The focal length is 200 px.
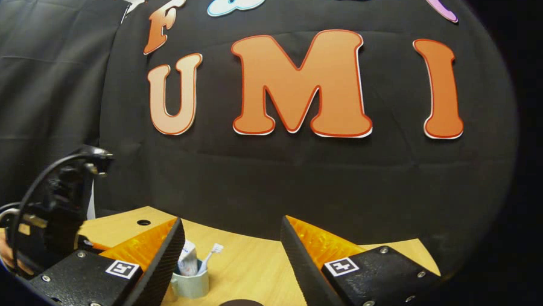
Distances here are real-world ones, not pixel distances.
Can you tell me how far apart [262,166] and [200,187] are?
9.98 inches

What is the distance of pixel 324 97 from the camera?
44.3 cm

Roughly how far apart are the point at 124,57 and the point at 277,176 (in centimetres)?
96.0

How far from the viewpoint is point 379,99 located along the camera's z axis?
402 mm

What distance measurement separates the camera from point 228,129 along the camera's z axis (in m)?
0.56

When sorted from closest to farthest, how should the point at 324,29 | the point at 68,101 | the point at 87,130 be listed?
the point at 324,29
the point at 68,101
the point at 87,130

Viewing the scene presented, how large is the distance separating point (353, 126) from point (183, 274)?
52.8cm

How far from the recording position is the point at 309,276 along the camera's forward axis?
0.08 m

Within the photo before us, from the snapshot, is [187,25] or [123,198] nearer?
[187,25]

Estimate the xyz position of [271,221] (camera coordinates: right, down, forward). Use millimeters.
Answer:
(8, 246, 582)

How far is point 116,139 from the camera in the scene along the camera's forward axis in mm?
691

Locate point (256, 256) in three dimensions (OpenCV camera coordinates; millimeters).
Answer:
(-28, 360, 516)

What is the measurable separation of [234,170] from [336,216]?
1.125 feet

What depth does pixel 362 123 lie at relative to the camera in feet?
1.40

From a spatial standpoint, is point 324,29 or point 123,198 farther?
point 123,198

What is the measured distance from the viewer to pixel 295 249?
0.11 metres

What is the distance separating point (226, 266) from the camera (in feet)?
1.49

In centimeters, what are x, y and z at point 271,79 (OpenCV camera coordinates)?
(0.6, -21.8, 47.9)

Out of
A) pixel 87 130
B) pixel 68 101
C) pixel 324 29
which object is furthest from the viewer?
pixel 87 130

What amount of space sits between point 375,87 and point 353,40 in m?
0.15

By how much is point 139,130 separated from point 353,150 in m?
0.83

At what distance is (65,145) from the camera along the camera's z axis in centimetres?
49.4
